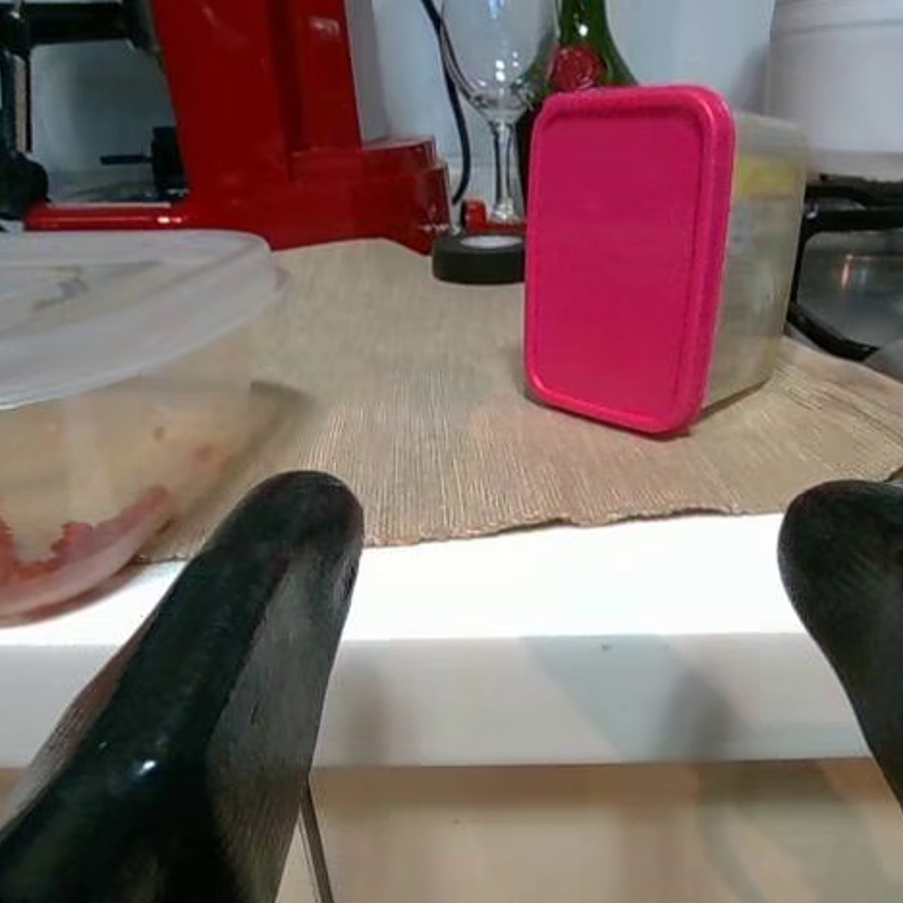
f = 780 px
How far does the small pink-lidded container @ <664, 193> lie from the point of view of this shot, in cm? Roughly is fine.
Its depth is about 21 centimeters.
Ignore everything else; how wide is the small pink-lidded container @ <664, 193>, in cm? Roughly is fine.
9 centimeters or so.
